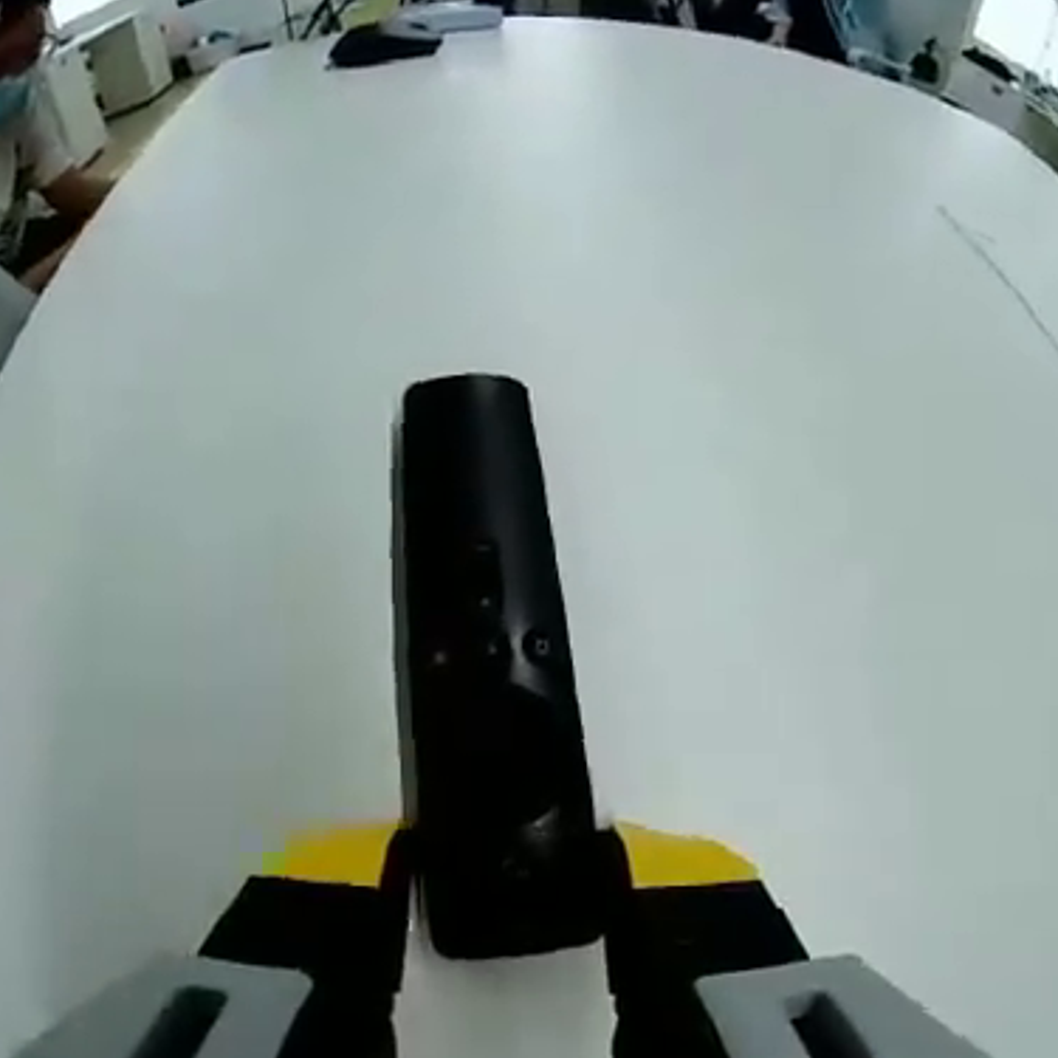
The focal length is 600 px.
[request] Jaw opening for the long black remote? Use cm.
[reply] 3.6 cm.
